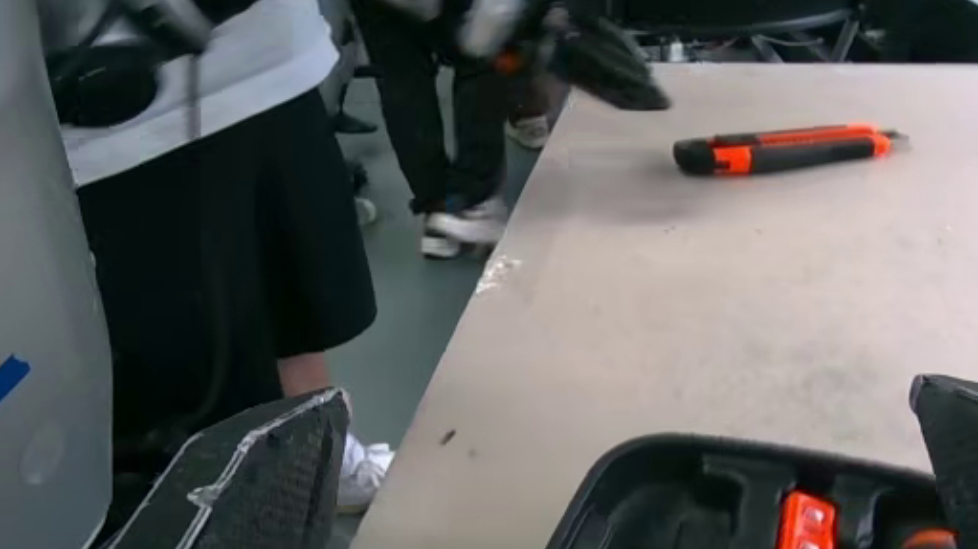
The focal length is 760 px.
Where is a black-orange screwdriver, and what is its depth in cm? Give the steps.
Position in the image: (783, 150)
Opposite edges: (676, 160), (901, 140)
Span in pixels = √((901 - 676)² + (160 - 140)²) = 226 px
True span ≈ 14.5 cm
Distance from the camera = focal length · true span / span in pixels = 760 · 14.5 / 226 = 48.8 cm
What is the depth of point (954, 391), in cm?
8.8
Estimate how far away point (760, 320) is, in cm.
35.1
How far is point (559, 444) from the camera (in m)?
0.304
